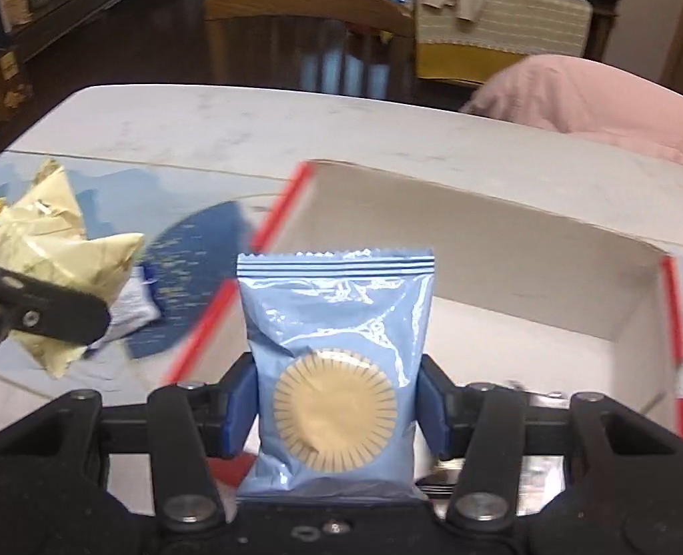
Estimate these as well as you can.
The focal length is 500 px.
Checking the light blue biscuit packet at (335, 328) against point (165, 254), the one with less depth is the light blue biscuit packet at (335, 328).
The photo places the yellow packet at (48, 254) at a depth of fifteen centimetres.
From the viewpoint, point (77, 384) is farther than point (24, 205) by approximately seventeen centimetres.
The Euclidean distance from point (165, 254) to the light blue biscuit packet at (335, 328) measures thirty-four centimetres.
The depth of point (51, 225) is seventeen centimetres.
